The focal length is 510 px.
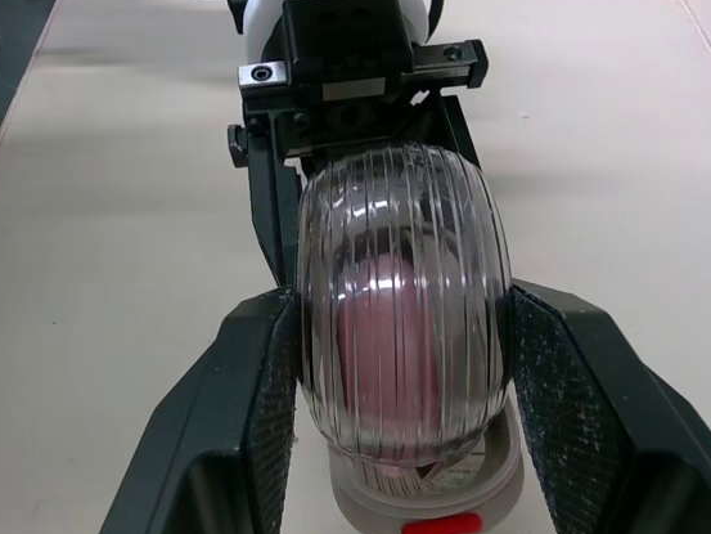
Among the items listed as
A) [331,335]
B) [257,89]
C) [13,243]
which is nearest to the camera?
[331,335]

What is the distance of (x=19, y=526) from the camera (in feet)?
0.55

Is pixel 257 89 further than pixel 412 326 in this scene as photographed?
Yes

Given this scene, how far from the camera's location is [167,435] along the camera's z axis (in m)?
0.06

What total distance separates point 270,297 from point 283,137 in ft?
0.25

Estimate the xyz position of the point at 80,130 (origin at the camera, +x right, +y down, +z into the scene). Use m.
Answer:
(-0.141, -0.070, 0.254)

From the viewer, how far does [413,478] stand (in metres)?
0.10

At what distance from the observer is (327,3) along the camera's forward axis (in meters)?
0.14

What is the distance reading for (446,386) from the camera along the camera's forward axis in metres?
0.09

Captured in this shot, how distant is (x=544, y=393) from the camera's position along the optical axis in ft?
0.26

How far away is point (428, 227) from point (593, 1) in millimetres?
298

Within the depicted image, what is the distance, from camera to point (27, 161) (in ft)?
0.80

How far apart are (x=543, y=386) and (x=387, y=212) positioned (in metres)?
0.04

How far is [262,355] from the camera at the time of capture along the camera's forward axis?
72mm

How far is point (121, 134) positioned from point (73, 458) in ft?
0.51

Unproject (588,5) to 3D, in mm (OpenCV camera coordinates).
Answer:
(144, -162, 307)

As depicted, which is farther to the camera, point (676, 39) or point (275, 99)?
point (676, 39)

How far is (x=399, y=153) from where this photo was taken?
11.1cm

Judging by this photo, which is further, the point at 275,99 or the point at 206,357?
the point at 275,99

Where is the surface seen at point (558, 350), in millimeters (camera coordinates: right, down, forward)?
(30, 12, 73)

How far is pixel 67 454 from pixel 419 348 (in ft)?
0.52

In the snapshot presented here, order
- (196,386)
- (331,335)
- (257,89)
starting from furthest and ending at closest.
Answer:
(257,89), (331,335), (196,386)

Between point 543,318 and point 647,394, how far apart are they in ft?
0.07
